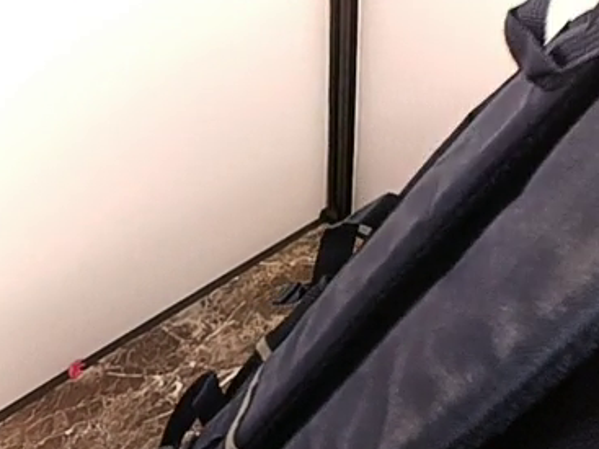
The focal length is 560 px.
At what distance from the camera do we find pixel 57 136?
53.1 centimetres

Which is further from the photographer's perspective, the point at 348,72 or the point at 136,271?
the point at 348,72

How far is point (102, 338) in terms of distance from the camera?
2.153 ft

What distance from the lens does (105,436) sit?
52.3 centimetres

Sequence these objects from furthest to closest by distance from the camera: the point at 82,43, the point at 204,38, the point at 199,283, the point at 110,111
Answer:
1. the point at 199,283
2. the point at 204,38
3. the point at 110,111
4. the point at 82,43

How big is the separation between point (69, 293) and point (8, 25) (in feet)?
0.989

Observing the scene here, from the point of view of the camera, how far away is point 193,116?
658 mm

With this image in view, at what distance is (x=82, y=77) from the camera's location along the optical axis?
529mm

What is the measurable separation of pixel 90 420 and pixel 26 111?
1.052 feet

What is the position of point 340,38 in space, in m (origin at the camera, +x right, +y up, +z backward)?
(0.058, 0.270, -0.781)

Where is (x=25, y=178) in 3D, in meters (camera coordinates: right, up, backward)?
(-0.276, 0.047, -0.517)

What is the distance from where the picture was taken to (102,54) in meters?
0.536

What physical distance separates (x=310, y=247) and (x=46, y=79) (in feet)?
1.467

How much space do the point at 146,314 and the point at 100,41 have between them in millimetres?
348

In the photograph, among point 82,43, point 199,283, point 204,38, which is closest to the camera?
point 82,43

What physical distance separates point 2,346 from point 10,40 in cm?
32.3

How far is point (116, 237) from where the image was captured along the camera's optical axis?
628mm

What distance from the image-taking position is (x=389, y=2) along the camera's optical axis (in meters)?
0.731

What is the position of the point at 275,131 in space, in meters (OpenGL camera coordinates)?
(-0.034, 0.129, -0.774)

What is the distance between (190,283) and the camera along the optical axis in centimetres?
74.5

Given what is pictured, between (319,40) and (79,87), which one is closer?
(79,87)

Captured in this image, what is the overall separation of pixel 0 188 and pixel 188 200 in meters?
0.250

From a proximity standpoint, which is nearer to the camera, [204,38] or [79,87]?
[79,87]
